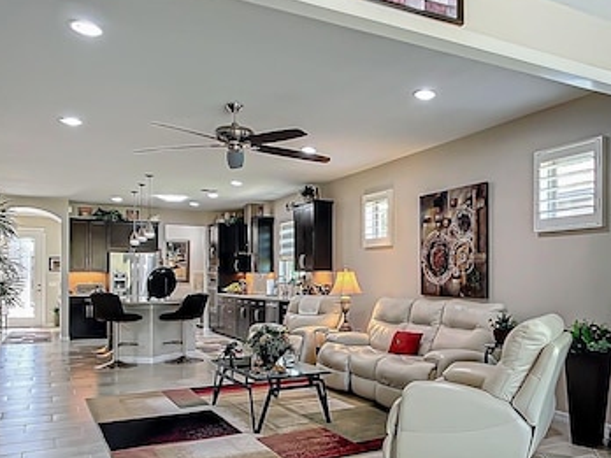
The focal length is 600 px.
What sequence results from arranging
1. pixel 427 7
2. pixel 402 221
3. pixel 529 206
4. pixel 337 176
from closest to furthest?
pixel 427 7, pixel 529 206, pixel 402 221, pixel 337 176

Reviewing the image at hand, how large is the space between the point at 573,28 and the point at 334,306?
5.30 meters

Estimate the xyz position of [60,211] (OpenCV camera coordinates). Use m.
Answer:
(-4.68, -0.29, 12.65)

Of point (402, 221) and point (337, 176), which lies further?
point (337, 176)

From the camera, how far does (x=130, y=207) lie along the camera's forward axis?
45.4 feet

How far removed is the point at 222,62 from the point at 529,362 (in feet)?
9.86

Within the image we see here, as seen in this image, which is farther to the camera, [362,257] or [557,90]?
[362,257]

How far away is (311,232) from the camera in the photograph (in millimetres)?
9533

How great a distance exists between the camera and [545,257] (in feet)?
17.5

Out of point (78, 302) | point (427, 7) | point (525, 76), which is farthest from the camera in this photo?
point (78, 302)

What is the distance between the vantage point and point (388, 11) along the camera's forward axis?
3.05 meters

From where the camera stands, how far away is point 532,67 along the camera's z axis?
11.5ft

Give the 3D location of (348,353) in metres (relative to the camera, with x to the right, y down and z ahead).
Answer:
(0.49, 1.39, 6.56)

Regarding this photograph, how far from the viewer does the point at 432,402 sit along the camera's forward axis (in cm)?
353

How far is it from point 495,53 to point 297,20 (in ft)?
4.02

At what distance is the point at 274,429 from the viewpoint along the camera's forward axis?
509cm

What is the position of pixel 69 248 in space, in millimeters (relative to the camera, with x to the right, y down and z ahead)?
(-4640, 443, 12906)

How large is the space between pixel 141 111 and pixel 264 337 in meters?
2.42

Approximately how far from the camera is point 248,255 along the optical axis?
12.7m

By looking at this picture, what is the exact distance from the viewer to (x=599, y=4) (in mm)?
3513

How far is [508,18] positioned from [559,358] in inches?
81.6

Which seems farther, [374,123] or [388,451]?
[374,123]

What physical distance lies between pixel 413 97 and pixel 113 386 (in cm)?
485
